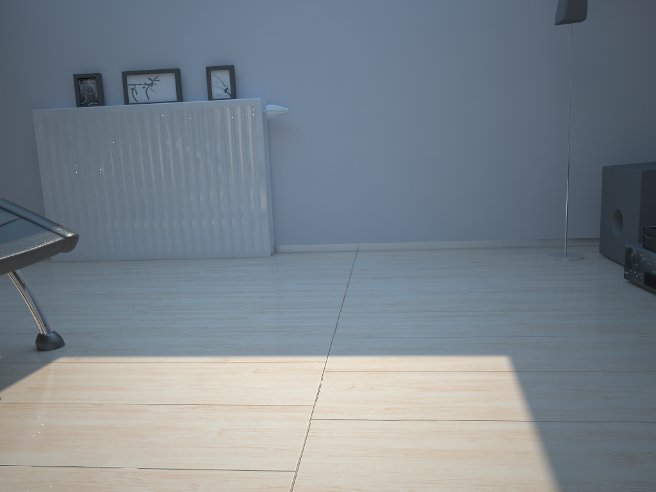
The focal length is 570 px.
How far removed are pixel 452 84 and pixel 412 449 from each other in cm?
218

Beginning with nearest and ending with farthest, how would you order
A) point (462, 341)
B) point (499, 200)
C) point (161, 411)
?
point (161, 411)
point (462, 341)
point (499, 200)

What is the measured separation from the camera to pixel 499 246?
292 centimetres

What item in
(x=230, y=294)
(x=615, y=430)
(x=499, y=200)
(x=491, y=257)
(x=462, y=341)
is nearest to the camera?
(x=615, y=430)

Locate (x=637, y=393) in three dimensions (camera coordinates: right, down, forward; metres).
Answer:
(0.66, 0.31, 1.21)

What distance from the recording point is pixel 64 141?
2.93 m

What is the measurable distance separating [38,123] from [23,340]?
1.60m

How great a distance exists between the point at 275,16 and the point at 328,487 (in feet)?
8.10

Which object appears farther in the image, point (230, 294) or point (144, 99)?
point (144, 99)

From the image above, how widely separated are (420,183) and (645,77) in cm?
117

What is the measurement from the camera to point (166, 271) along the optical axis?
2688mm

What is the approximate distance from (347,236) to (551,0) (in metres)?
1.50

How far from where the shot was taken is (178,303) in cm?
209

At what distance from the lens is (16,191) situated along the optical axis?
10.3 feet

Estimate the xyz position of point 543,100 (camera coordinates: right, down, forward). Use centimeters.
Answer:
(105, -71, 278)

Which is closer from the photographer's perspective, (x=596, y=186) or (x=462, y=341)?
(x=462, y=341)

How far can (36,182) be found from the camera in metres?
3.11

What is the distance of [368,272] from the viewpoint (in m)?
2.48

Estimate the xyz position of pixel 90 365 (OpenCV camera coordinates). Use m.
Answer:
(-0.63, 0.32, 1.51)

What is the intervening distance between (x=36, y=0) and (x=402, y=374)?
9.18 feet

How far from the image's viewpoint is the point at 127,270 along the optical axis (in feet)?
8.99

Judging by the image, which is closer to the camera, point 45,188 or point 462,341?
point 462,341

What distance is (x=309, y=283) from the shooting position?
91.5 inches
